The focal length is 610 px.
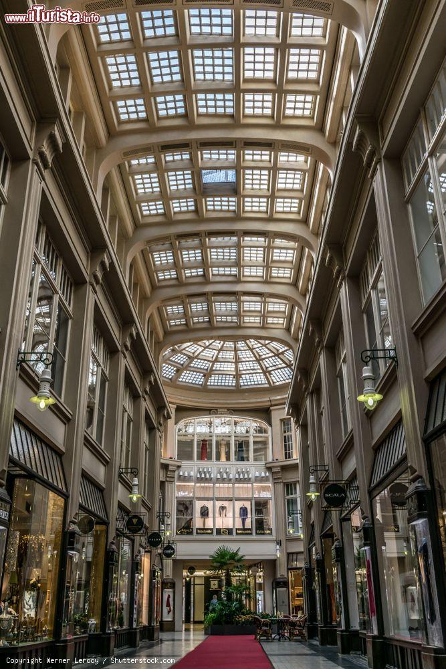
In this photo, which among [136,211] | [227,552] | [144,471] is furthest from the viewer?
[227,552]

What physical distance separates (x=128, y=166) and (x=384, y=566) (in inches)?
560

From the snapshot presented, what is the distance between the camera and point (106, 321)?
18953mm

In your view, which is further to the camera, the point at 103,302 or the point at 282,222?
the point at 282,222

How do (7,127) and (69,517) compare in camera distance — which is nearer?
(7,127)

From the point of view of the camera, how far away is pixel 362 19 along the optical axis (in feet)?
42.4

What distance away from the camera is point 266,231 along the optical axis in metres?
23.2

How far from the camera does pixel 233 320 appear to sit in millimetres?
32156

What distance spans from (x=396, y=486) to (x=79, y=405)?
7.74 m

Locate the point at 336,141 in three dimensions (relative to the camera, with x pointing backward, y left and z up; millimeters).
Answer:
(-17875, -3316, 5661)

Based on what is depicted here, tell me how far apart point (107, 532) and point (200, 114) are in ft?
42.3

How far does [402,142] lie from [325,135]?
22.1ft

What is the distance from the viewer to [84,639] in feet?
51.2

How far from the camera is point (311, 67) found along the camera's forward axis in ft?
54.8

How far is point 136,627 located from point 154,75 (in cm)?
1835

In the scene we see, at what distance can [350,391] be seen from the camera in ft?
53.3

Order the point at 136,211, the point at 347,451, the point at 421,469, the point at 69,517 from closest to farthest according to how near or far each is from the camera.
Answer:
the point at 421,469 < the point at 69,517 < the point at 347,451 < the point at 136,211

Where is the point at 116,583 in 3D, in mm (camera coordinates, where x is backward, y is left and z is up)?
(-18859, 3292, -7712)

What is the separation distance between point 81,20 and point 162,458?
1219 inches

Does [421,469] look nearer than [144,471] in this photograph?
Yes

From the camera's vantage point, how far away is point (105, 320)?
61.9 ft

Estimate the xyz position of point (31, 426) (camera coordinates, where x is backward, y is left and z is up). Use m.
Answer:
(-12.05, 3.78, -1.82)

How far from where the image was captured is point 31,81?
11352 mm
